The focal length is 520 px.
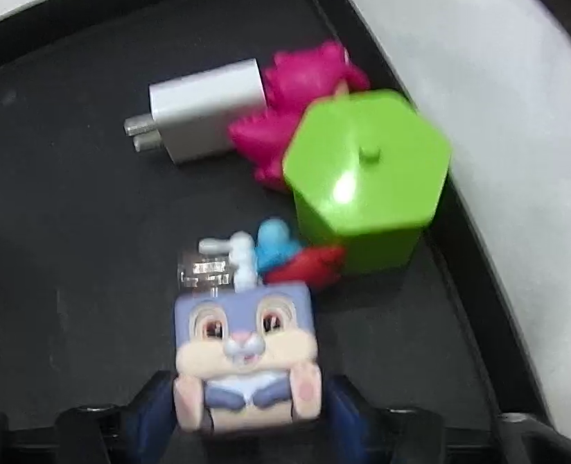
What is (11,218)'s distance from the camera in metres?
0.225

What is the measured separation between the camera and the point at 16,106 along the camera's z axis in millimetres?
258

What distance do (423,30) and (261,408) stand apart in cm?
20.8

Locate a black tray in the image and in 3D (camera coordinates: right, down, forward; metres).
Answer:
(42, 219), at (-0.112, -0.007, 0.223)

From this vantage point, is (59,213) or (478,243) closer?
(478,243)

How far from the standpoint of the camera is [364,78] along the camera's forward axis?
8.17 inches

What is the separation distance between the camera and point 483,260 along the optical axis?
0.543ft

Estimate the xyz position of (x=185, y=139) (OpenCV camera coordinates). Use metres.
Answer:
(-0.041, -0.038, 0.208)

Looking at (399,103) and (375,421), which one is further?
(399,103)

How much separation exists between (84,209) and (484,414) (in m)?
0.188

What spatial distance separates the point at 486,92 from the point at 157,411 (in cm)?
19.9

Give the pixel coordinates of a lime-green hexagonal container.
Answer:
[366,170]

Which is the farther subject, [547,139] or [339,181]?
[547,139]

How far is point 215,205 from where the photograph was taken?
0.216 metres

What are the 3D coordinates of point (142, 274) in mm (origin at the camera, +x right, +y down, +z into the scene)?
(-58, 17, 205)

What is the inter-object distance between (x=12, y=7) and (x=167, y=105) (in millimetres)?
228

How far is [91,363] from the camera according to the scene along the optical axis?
0.190 metres

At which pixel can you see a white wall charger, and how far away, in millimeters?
(202, 118), 202 millimeters

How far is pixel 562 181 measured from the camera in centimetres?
20.0

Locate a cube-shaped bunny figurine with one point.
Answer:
(245,357)

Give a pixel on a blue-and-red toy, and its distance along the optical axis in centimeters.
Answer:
(292, 254), 17.0 centimeters

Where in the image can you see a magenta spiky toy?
(292,107)

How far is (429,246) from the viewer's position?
201mm
